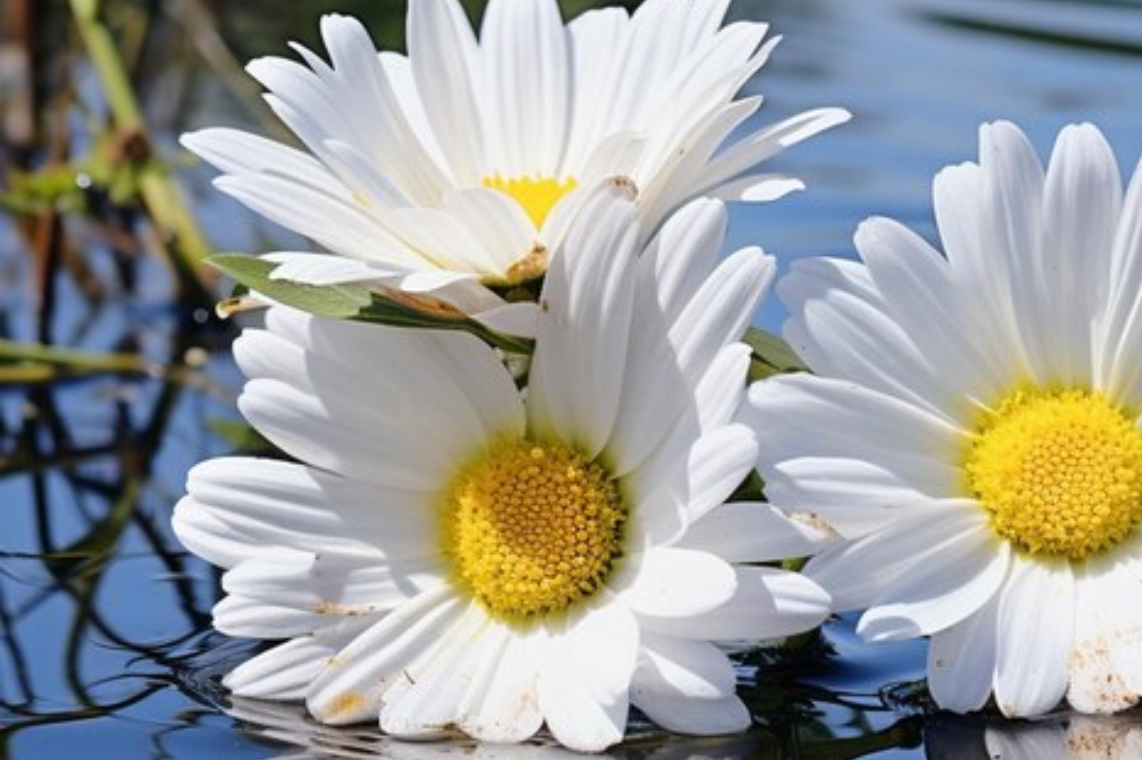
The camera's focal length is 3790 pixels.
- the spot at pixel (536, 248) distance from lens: 0.370 metres
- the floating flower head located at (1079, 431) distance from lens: 0.383 metres
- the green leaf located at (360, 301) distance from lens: 0.367 metres
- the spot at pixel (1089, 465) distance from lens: 0.380 metres
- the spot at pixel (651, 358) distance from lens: 0.372 metres
